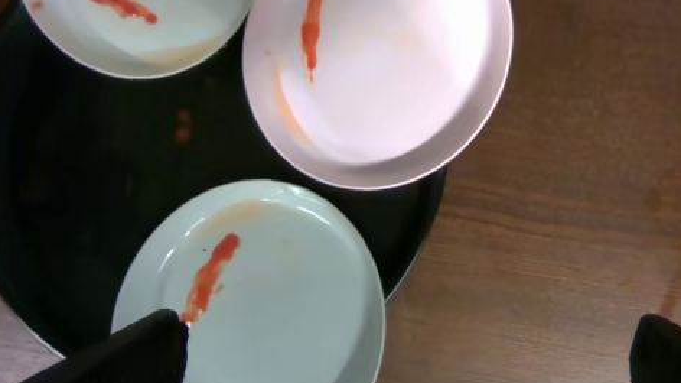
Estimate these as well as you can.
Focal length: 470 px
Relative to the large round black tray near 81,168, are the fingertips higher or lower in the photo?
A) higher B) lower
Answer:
B
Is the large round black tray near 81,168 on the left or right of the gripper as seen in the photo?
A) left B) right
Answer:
A
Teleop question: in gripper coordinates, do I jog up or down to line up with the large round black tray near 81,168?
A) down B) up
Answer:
A
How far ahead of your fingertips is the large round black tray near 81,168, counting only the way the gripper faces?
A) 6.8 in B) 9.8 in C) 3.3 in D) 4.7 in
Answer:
B
